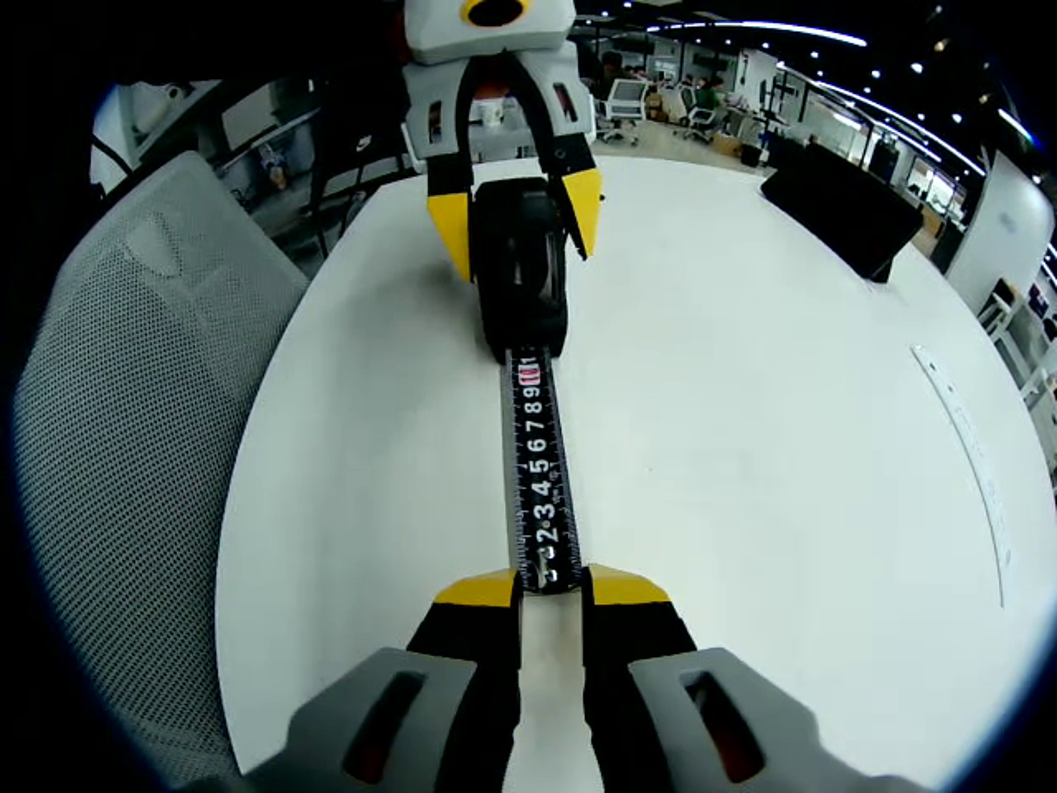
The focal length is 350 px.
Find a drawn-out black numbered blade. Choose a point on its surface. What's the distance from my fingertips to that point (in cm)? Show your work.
Where the fingertips would meet: at (552, 566), depth ≈ 12.5 cm
Drawn-out black numbered blade: at (545, 524), depth ≈ 13.3 cm
Ahead = object depth - fingertip depth = 13.3 - 12.5 = 0.8 cm
Right of the fingertips ≈ -0.3 cm
Down from the fingertips ≈ -1.5 cm
Total distance = √(ahead² + right² + down²) = √(0.8² + (-0.3)² + (-1.5)²) = 1.7 cm
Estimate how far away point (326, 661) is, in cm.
10.0
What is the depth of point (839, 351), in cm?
19.5
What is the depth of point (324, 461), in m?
0.158
